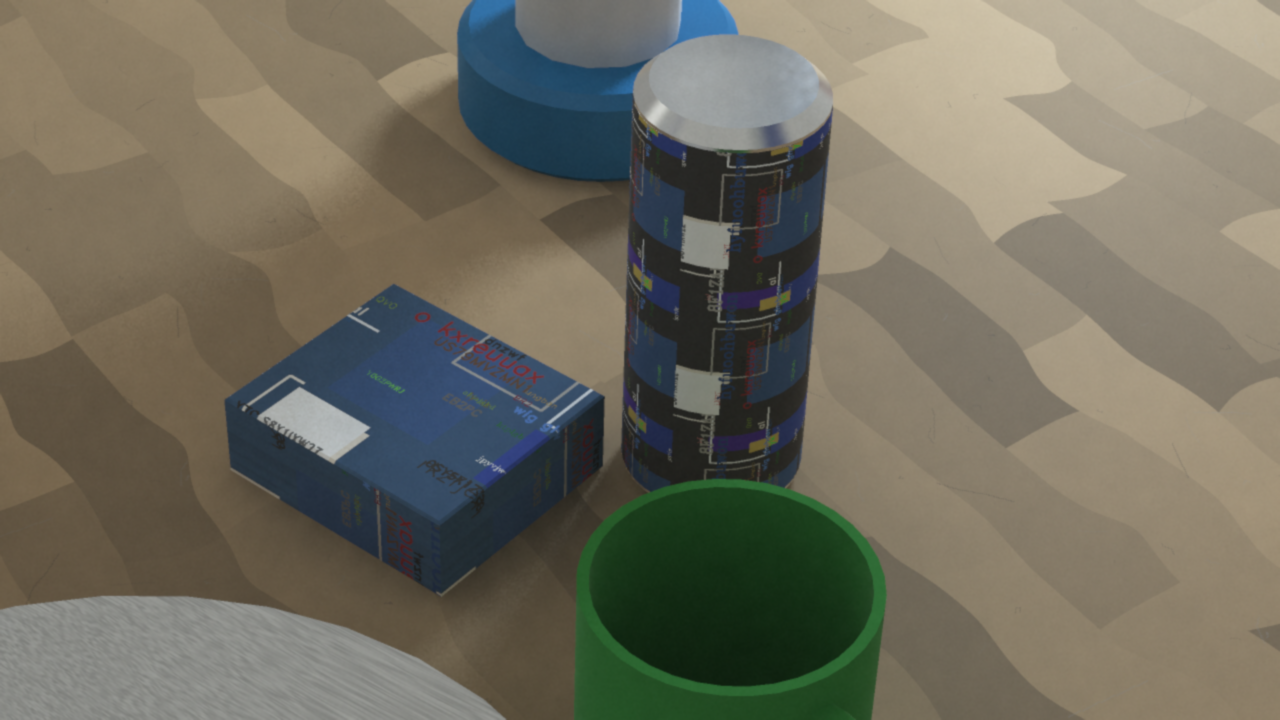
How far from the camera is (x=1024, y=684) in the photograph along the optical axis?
709mm

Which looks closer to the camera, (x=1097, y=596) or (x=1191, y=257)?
(x=1097, y=596)

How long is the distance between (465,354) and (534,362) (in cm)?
2.0

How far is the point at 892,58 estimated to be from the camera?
0.949 metres

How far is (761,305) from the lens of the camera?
707mm

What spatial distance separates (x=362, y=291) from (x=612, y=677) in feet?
0.840

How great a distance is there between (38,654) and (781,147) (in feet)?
0.766

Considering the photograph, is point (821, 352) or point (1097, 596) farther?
point (821, 352)

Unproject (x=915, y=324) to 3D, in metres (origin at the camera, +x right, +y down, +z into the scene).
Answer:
(0.087, -0.011, 0.829)

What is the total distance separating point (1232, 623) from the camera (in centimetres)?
72.9

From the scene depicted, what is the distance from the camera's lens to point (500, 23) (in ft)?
2.934

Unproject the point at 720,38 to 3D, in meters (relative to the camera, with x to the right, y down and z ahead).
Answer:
(0.022, -0.087, 0.706)

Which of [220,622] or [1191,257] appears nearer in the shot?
[220,622]

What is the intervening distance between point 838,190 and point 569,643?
23.2 cm

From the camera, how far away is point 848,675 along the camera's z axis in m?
0.608

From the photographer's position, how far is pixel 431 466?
72.7 centimetres

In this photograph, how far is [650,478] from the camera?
75.4 cm

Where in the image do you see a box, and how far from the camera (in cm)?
(416, 436), 73.7 cm
